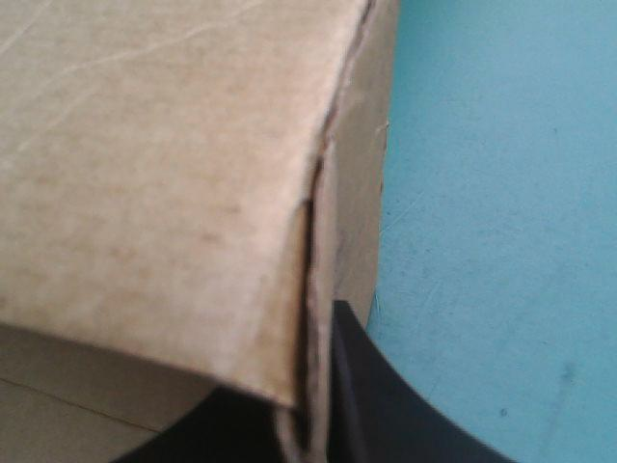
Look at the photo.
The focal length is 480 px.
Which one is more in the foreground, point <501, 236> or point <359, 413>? point <359, 413>
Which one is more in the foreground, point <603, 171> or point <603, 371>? point <603, 371>
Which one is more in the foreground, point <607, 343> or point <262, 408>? point <262, 408>
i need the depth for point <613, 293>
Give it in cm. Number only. 24.7
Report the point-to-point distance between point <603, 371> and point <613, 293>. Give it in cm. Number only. 4.1
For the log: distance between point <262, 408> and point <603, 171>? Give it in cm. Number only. 27.8
